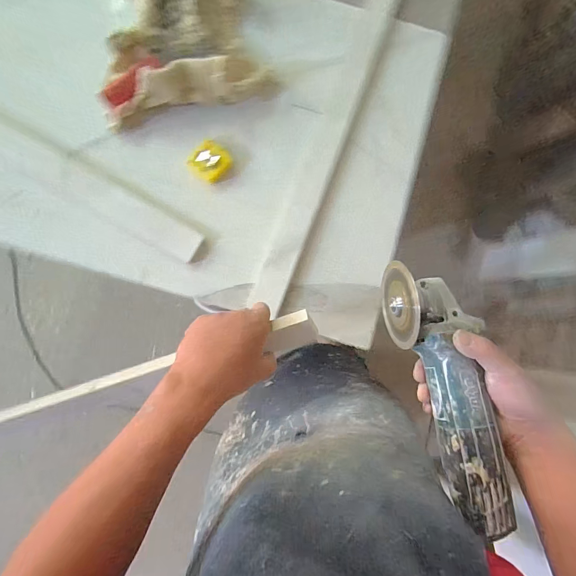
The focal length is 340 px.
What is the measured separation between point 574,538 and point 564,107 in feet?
4.870

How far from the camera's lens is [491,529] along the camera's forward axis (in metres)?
0.320

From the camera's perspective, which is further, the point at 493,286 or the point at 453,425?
the point at 493,286

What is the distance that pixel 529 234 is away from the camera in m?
1.398

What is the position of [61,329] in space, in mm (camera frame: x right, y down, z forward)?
(-824, 151, 1226)

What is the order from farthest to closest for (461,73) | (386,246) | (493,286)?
(461,73) → (493,286) → (386,246)

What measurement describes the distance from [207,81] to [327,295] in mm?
390

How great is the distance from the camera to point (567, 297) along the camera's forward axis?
1.172 metres

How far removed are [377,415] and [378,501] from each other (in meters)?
0.244

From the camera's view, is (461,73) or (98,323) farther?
(461,73)

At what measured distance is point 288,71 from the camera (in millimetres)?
574

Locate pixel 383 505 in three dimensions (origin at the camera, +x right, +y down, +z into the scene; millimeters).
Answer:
(79, 181, 280)

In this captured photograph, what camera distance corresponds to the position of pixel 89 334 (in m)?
1.255

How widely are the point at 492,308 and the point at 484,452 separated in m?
1.205

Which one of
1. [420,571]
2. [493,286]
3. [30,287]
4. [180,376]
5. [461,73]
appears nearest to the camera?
[420,571]

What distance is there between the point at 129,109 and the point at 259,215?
263 millimetres

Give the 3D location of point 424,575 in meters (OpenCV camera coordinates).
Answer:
(0.088, 0.185, 0.217)

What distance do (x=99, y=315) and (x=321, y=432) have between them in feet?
3.607

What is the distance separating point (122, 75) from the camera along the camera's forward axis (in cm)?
51.4

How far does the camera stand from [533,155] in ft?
4.443

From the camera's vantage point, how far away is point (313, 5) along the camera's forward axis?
22.85 inches

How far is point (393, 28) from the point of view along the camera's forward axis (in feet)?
1.972

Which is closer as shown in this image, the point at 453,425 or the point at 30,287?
the point at 453,425
